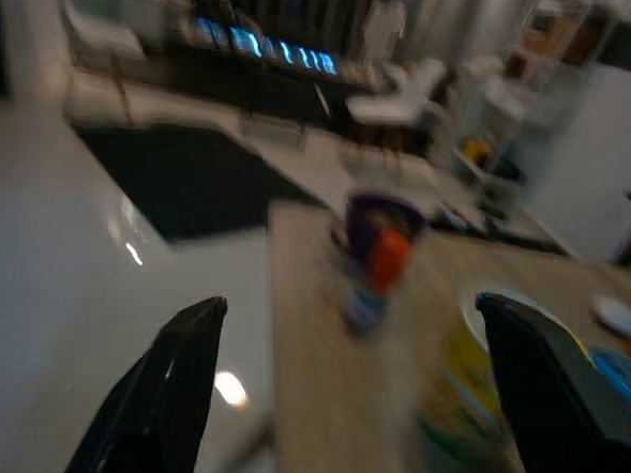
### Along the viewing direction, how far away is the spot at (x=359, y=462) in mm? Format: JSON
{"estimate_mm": 283}

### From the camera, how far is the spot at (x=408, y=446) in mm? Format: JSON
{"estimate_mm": 304}

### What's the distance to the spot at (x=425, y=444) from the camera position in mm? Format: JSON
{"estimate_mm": 315}

